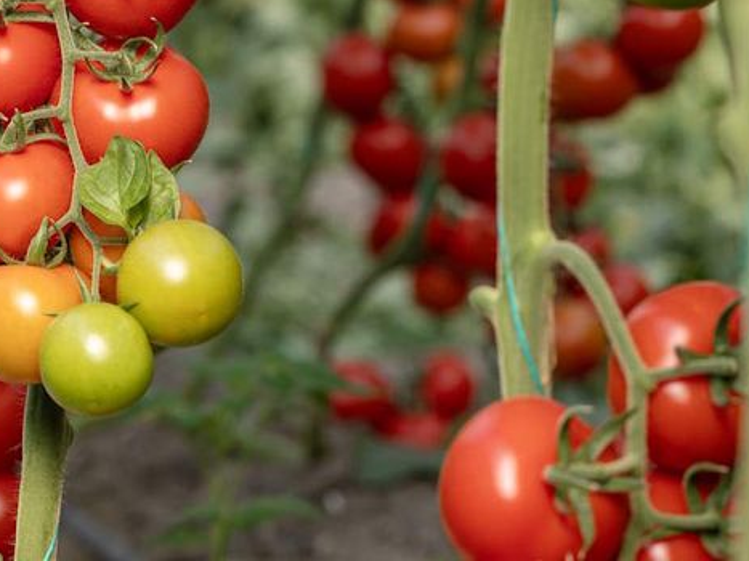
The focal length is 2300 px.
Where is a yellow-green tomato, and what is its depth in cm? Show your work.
Position in the image: (182, 282)
Edge pixels: (130, 246), (234, 318)
Size in the image = sqrt((234 - 130)^2 + (318 - 246)^2) = 126 px
True size: about 4.1 cm
Distance = focal length * true size / size in the image = 2300 * 4.1 / 126 = 74.8 cm
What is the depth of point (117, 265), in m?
0.75
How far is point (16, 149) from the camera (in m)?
0.76
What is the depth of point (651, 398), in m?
0.71
